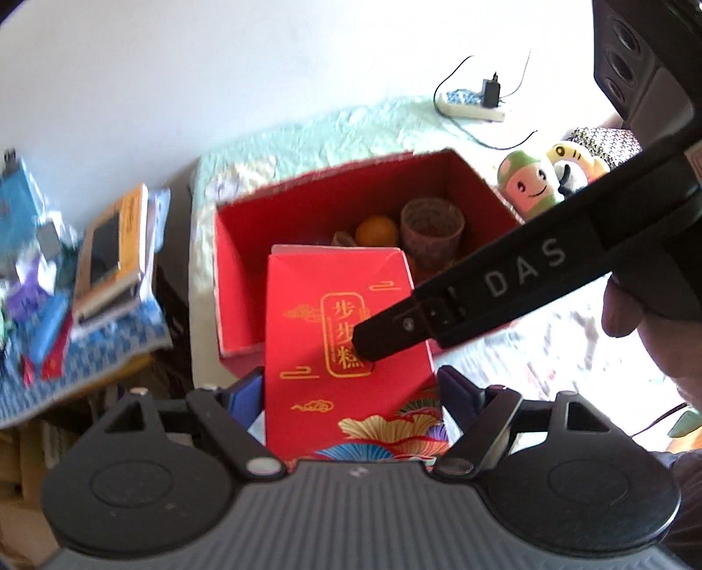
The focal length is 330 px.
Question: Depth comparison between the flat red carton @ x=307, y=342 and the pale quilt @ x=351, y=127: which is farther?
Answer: The pale quilt

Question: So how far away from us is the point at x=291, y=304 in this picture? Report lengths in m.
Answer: About 0.149 m

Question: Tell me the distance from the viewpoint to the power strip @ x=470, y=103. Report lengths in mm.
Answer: About 630 mm

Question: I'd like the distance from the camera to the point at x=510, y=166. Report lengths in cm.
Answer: About 35.6 cm

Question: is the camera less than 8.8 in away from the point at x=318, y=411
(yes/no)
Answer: Yes

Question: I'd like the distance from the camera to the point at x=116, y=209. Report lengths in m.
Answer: About 0.505 m

